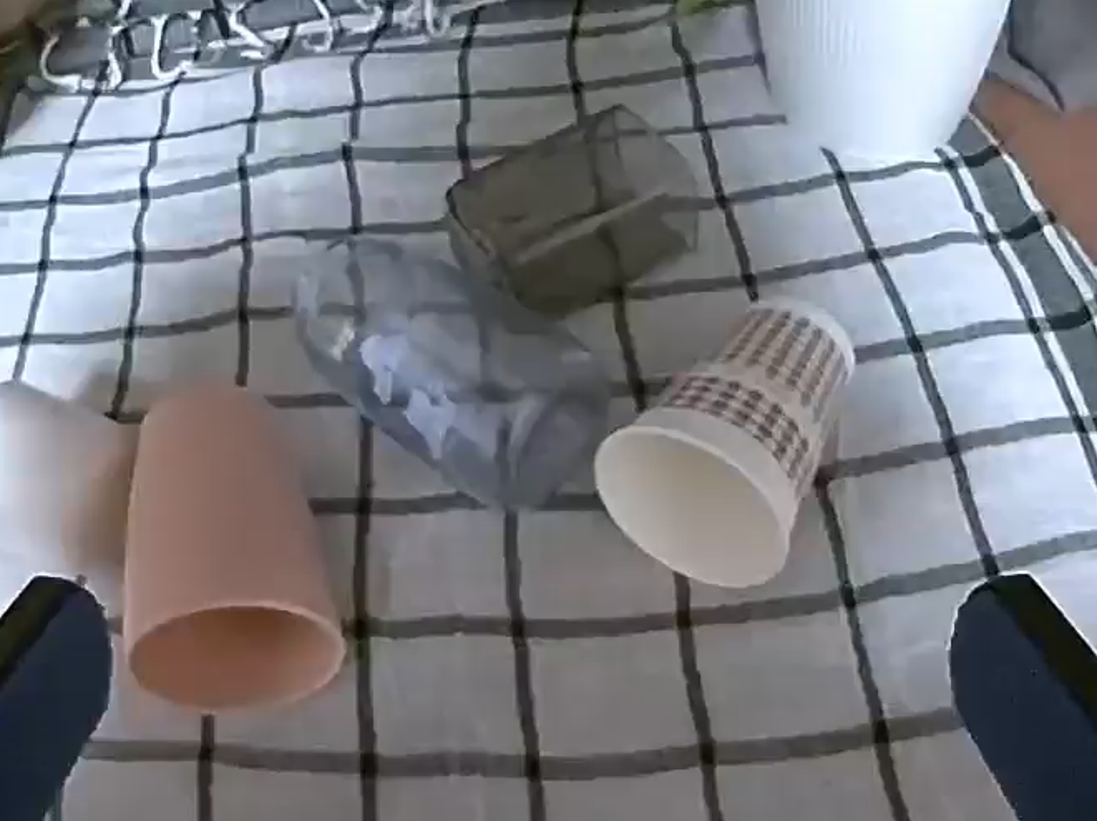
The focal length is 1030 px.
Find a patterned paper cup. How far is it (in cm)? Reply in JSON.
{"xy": [701, 480], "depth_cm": 32.7}
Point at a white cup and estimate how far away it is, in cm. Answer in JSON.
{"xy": [37, 471], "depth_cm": 34.3}
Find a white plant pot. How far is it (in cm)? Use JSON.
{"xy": [877, 0], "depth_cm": 41.3}
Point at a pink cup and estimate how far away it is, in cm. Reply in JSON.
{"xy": [268, 644], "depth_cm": 33.8}
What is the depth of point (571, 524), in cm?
37.3
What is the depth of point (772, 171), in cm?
48.9
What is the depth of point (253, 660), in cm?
33.6
